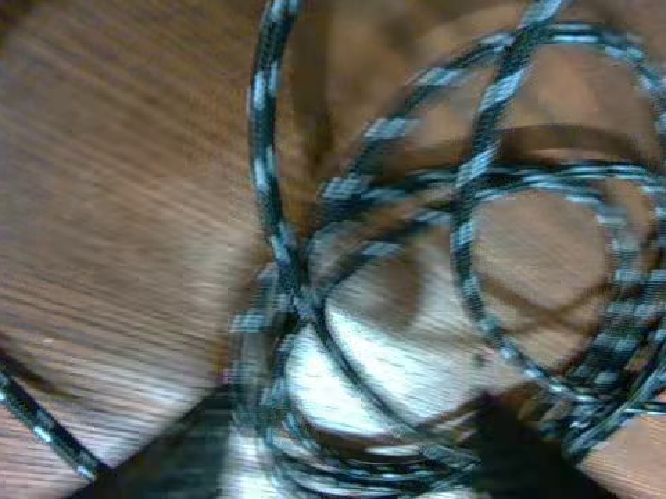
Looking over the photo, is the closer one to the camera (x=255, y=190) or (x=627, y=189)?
(x=255, y=190)

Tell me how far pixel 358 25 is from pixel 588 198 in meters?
0.07

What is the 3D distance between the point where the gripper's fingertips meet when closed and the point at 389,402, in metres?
0.02

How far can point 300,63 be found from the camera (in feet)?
0.24

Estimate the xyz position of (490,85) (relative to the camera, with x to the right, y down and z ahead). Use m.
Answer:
(0.030, -0.032, 0.085)

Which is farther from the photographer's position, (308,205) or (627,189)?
(627,189)

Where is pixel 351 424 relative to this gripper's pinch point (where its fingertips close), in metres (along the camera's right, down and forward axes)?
(0.000, 0.011, 0.020)

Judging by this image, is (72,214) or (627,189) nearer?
(72,214)

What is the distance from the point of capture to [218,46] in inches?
2.77

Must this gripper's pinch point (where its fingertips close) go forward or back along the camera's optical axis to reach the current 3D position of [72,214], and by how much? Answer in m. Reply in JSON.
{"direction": "back", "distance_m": 0.019}

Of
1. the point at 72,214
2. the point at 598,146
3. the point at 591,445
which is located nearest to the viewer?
the point at 72,214

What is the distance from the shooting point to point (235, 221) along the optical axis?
0.08 meters

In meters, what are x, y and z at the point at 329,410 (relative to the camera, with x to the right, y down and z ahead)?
(-0.001, 0.040, 0.111)

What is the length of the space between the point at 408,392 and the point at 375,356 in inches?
0.70

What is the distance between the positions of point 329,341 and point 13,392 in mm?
60

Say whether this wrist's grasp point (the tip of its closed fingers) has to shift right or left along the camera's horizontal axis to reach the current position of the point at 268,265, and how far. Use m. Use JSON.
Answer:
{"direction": "left", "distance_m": 0.018}

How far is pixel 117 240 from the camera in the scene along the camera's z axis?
80 millimetres

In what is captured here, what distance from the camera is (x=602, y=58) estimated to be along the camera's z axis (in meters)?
0.09

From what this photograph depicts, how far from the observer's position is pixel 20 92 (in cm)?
6.6

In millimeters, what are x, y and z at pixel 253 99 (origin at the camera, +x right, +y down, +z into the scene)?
(-13, -24, 73)

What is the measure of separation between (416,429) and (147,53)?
102 mm

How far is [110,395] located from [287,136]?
6.4cm

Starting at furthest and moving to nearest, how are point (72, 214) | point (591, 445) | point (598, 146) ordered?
point (591, 445)
point (598, 146)
point (72, 214)

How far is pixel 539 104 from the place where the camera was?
0.294ft

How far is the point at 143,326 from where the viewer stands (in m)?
0.09

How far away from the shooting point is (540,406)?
0.14 m

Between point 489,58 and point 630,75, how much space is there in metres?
0.04
